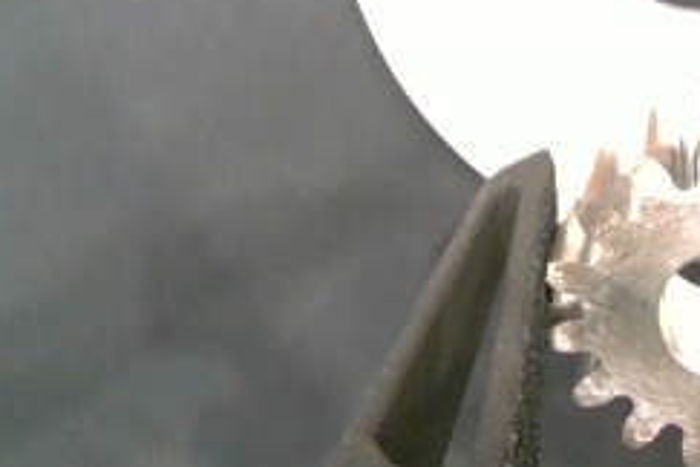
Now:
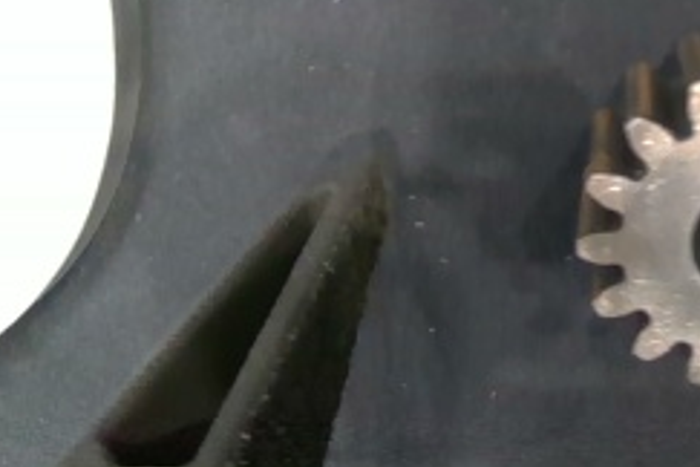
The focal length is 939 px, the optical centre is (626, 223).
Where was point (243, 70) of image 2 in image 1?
out of view
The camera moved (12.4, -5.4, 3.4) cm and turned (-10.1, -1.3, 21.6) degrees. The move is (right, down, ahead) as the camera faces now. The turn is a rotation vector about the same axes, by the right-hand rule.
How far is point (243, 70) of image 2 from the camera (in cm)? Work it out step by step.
Same point in image 1: out of view, so can't triangulate
Depth by eye ≈ 13.0 cm
